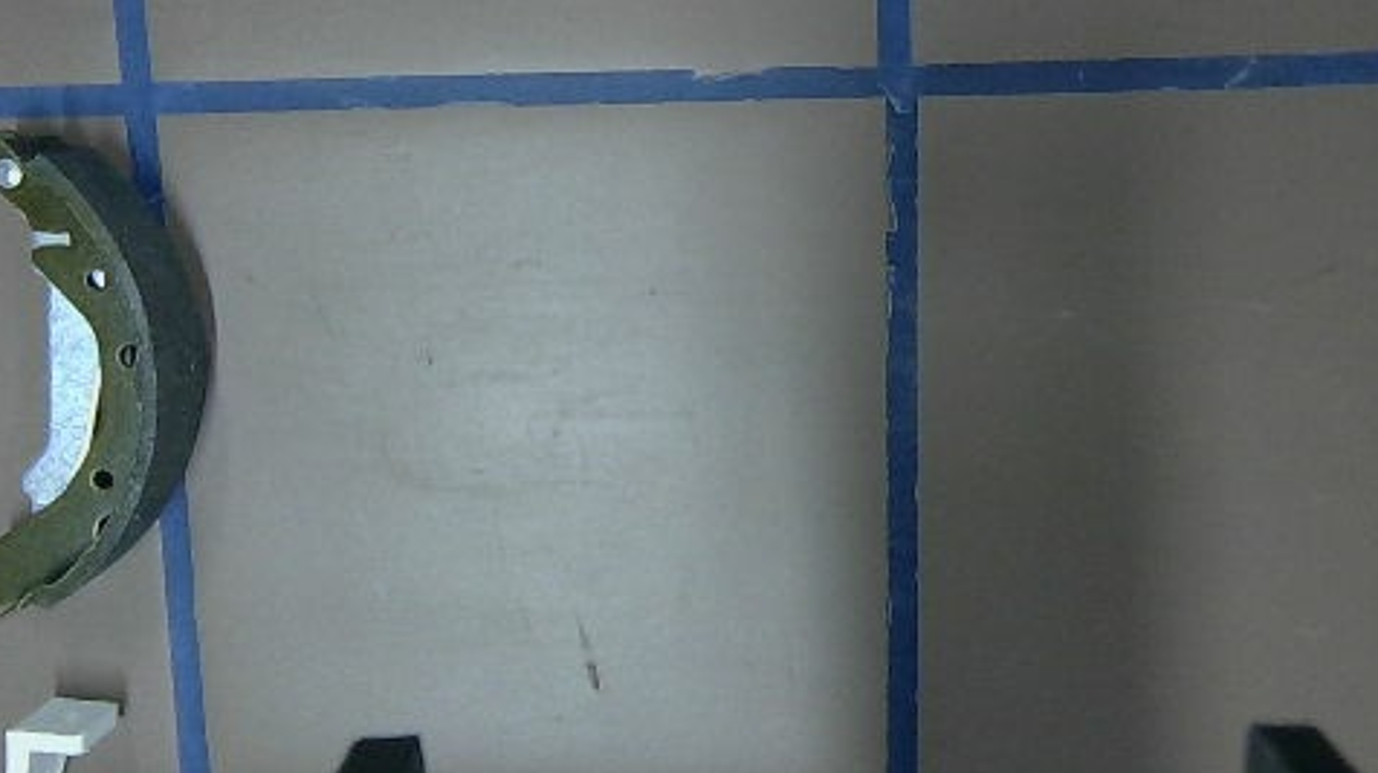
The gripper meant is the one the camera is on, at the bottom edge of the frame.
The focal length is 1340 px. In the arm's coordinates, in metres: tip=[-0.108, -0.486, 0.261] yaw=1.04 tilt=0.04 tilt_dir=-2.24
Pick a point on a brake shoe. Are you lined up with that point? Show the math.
Brake shoe: pixel (96, 377)
Spot straight below the gripper: (804, 365)
Error right in the picture ≈ -0.225 m
Error up in the picture ≈ 0.002 m
Picture right, in the arm's axes = (cos(yaw), sin(yaw)) = (cos(1.04), sin(1.04)) = (0.506, 0.862)
Picture up, in the arm's axes = (-sin(yaw), cos(yaw)) = (-0.862, 0.506)
Move = error right × picture right + error up × picture up = -0.225 × (0.506, 0.862) + 0.002 × (-0.862, 0.506) = (-0.116, -0.193) m
New position = tip + move = (-0.108, -0.486) + (-0.116, -0.193) = (-0.224, -0.679) m
Distance to move = √((-0.116)² + (-0.193)²) = 0.225 m
Lined up (within 0.02 m)? 0.225 ≥ 0.02, so no
